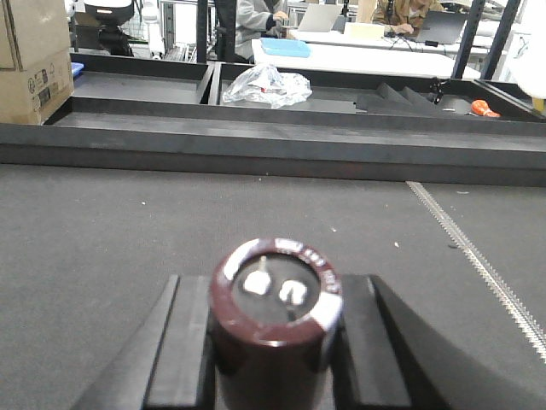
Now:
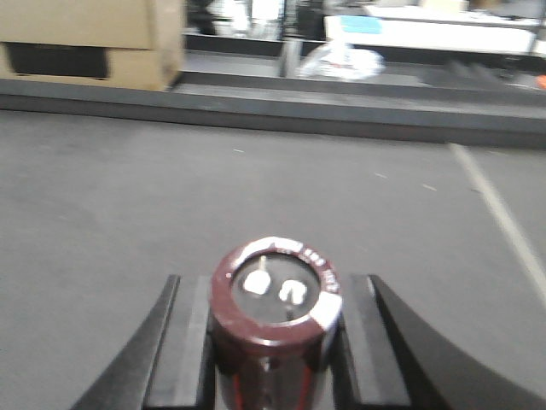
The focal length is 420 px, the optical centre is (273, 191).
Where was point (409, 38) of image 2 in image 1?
[336, 62]
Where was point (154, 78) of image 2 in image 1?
[24, 107]
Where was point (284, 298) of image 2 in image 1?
moved
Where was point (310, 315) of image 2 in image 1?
moved
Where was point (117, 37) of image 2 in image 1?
out of view
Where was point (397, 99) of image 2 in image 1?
[337, 128]
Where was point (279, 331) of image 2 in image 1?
moved
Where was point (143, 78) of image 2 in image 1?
[6, 107]
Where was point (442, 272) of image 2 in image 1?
hidden
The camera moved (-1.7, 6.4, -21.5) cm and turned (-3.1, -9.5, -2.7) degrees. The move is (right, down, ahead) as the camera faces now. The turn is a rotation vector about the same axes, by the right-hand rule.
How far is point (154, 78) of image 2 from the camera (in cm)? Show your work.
Match in image 1: (24, 107)
Lens distortion: small
Corrected for the turn = (24, 107) rotated by (3.1, 9.5, 2.7) degrees = (112, 81)
Disparity in x = 112 - 154 = -42 px
Pixels from centre = 112 - 273 = -161 px
Depth = (focal length * move right - pixels from centre * move ahead) / disparity = (420 * (-1.7) - (-161) * (-21.5)) / (-42) = (-714 - 3461.5) / (-42) = -4175.5 / (-42) = 99.4 cm
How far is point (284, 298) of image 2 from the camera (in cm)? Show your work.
Match in image 1: it moved, so can't triangulate
Depth by eye ~ 9.4 cm
